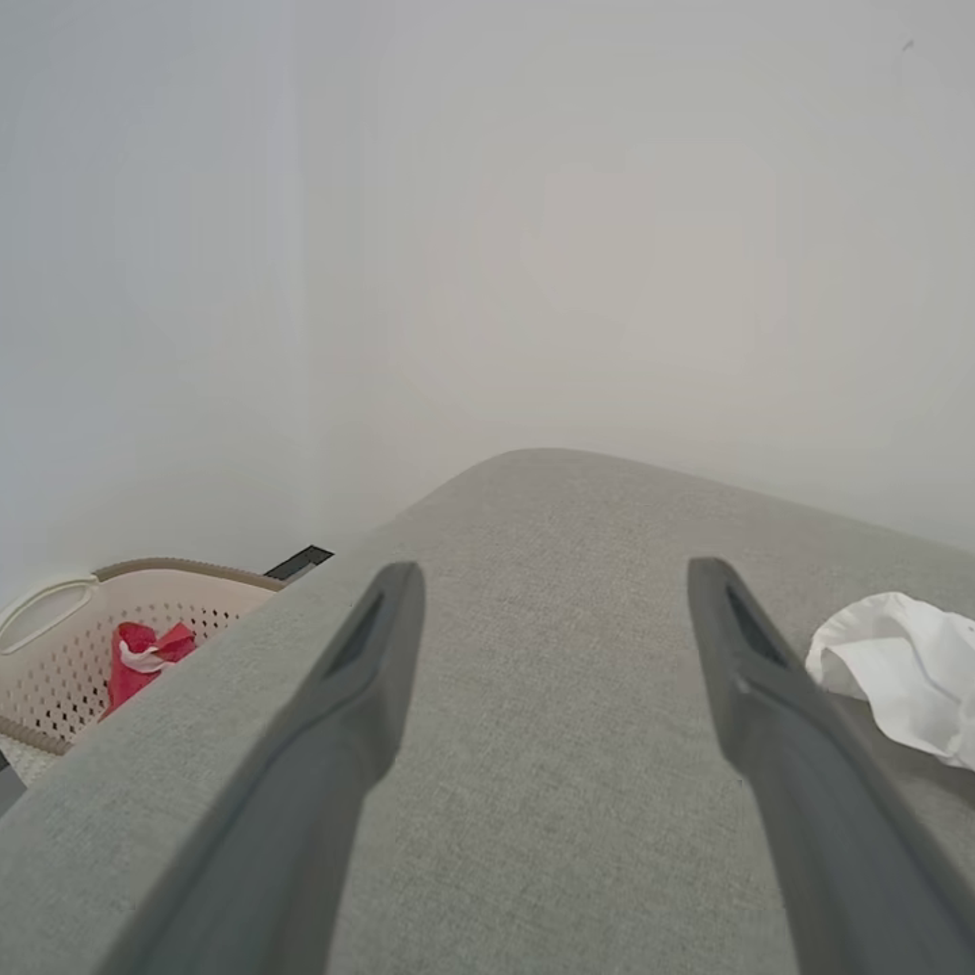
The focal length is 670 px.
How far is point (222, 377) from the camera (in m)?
0.722
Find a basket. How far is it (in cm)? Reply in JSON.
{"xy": [30, 685], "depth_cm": 56.9}
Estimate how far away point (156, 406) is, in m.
0.657
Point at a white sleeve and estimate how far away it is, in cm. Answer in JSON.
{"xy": [968, 699], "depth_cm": 25.4}
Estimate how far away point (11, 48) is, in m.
0.457
